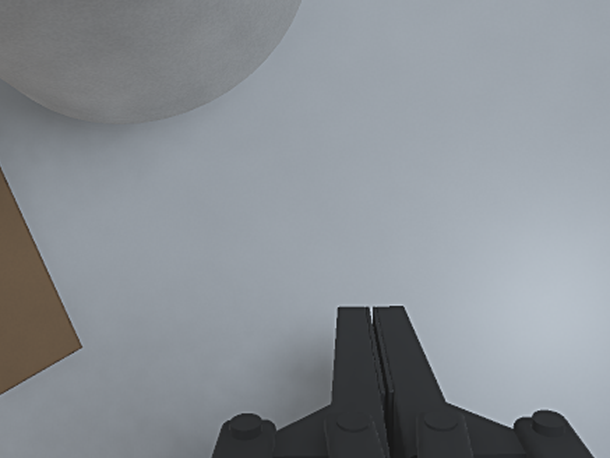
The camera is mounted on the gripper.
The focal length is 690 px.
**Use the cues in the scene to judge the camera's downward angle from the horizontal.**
76 degrees.

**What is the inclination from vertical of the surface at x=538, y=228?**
90 degrees.

